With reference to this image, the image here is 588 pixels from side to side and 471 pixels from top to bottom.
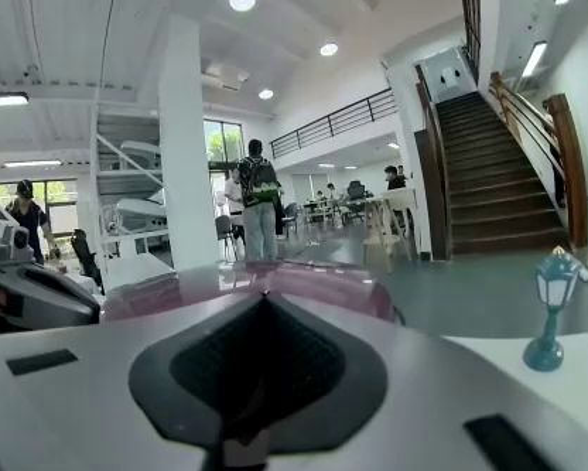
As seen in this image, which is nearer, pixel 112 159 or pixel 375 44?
pixel 112 159

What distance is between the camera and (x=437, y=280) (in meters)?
1.67

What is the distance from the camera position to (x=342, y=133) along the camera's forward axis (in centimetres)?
639.2

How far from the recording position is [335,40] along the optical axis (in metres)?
5.37

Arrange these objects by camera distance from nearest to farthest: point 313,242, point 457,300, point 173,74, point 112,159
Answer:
point 173,74
point 457,300
point 112,159
point 313,242

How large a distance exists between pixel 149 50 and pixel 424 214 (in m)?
3.37

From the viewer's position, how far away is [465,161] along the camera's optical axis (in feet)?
8.82

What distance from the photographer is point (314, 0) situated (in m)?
3.63

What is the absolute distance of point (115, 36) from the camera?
1.02 meters

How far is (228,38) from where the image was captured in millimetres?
4132

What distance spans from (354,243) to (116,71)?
424.7 cm

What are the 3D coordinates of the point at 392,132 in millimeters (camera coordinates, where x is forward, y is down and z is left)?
(5465, -2840, -2912)

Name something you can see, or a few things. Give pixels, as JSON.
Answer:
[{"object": "lid", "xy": [320, 286]}]

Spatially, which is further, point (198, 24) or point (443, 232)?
point (443, 232)

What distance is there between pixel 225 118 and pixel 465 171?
7.67 m

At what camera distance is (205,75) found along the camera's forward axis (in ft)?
16.60

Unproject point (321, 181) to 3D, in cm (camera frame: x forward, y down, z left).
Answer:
(815.3, -206.5, -110.1)

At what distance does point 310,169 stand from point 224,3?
6094 mm
